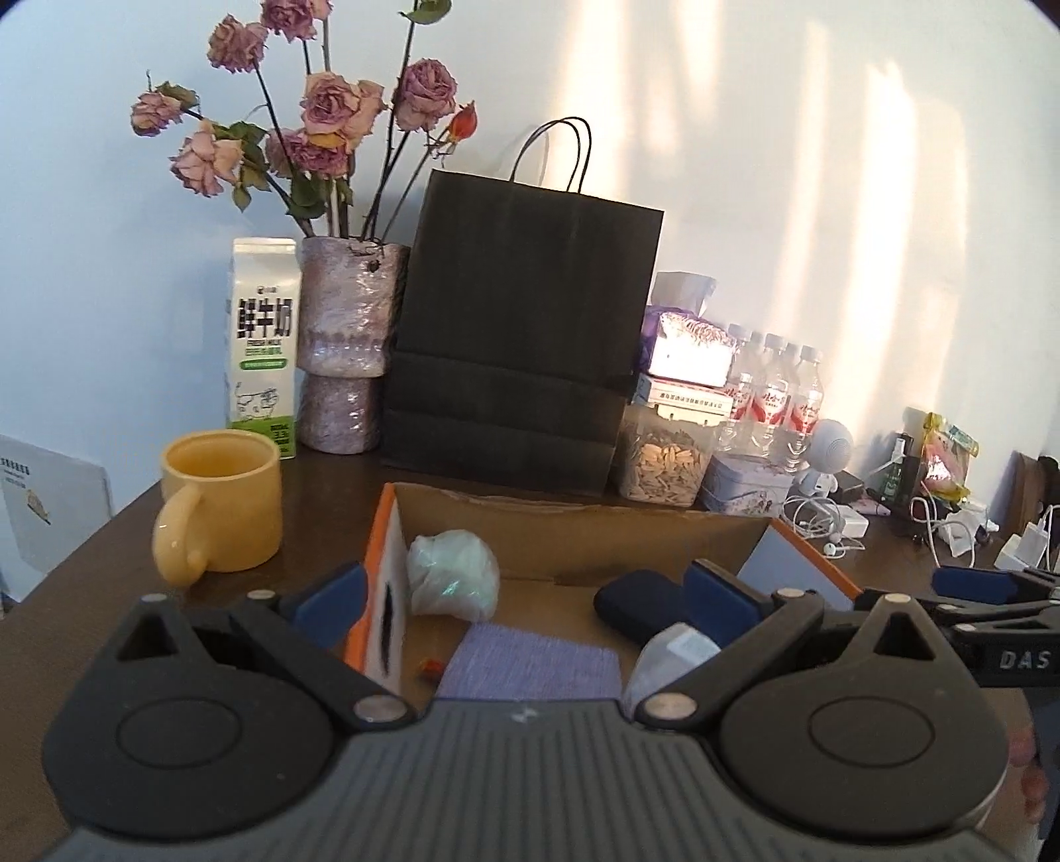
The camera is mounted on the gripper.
(1) The yellow mug or the black paper bag near (509, 381), which is larger in reality?
Solution: the black paper bag
(2) The purple cloth near (498, 662) is fixed in place. Closer to the camera or farther from it: which way does the black paper bag near (509, 381) have to go to reach it?
Solution: closer
(3) The purple cloth near (498, 662) stays put; if you carried the yellow mug there, would you move it right or left across the image?
Solution: right
